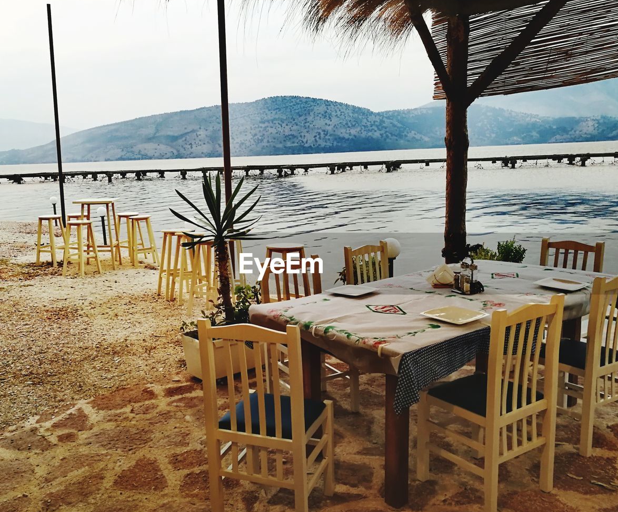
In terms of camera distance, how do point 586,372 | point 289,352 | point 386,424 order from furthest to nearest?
point 586,372 > point 386,424 > point 289,352

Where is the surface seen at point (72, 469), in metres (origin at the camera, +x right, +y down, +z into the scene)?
(-0.99, 0.90, 2.22)

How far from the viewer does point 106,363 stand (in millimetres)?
3526

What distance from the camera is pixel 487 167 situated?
5749 cm

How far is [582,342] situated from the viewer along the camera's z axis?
2562 millimetres

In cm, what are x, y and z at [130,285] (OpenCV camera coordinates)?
(-202, 33, 597)

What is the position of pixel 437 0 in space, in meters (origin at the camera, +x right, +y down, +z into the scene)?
(0.83, -1.65, 3.38)

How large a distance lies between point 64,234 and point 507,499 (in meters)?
6.23

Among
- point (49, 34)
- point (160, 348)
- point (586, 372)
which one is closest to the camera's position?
point (586, 372)

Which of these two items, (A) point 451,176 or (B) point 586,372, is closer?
(B) point 586,372

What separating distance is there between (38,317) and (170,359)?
74.3 inches

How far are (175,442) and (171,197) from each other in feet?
72.1

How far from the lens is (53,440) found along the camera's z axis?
8.17 ft

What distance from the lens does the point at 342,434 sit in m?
2.45

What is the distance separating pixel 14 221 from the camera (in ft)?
44.1

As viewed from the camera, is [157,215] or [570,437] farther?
[157,215]

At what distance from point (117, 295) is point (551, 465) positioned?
15.0 feet

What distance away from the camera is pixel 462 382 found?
6.73 ft

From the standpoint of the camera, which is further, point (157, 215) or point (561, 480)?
point (157, 215)

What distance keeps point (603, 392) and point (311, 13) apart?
2864 mm

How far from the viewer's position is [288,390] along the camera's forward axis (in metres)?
2.80

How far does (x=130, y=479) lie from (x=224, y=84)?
7.16 feet

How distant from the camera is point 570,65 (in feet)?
12.4
